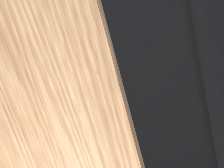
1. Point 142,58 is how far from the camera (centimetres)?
Approximately 104.1 cm.
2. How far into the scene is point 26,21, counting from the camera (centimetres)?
About 19.3 cm from the camera.
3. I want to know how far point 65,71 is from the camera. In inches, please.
That's 8.0 in.
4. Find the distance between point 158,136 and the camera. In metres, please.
I'd say 1.132 m.
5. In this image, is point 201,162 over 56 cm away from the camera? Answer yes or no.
yes
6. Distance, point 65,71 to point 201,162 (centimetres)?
Best guess: 112.1 cm.
